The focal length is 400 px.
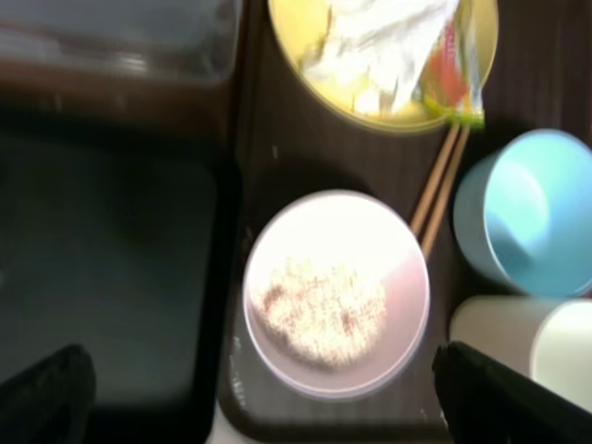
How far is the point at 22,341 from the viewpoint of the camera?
8.71 inches

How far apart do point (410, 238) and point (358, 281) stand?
0.045 metres

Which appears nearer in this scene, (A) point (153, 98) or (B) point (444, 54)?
(A) point (153, 98)

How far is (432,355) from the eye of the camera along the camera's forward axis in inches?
12.29

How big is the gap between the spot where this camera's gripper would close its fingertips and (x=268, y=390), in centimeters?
19.2

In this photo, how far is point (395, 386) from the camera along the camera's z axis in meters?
0.301

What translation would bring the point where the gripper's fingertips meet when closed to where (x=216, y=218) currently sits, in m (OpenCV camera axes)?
(-0.044, -0.036, 0.167)

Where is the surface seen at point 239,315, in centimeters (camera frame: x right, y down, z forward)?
(-3.7, 6.2, 26.4)

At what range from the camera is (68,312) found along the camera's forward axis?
0.756ft

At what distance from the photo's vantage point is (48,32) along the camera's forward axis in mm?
234

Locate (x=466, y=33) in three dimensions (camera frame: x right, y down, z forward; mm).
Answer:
(125, -139, 305)

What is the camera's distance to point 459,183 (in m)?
0.328

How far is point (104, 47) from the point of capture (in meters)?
0.245

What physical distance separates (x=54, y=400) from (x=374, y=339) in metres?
0.222

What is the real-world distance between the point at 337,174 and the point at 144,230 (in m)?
0.140

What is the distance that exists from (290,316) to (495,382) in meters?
0.193

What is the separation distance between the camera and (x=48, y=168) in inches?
9.09

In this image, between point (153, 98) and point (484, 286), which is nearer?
point (153, 98)

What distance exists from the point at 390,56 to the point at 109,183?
19.8 centimetres

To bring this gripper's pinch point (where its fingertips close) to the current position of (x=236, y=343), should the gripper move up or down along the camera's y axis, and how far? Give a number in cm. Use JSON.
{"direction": "down", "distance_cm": 4.7}

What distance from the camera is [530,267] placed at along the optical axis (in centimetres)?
33.0

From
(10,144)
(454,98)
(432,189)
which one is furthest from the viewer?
(432,189)

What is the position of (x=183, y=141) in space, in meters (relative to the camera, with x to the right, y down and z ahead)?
(-0.073, -0.052, 0.252)

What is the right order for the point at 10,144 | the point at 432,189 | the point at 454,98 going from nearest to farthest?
the point at 10,144
the point at 454,98
the point at 432,189

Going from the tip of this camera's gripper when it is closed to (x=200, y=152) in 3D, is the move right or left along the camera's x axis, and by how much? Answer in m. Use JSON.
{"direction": "left", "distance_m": 0.051}

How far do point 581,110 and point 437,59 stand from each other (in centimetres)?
16.4

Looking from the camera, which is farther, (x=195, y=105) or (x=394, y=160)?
(x=394, y=160)
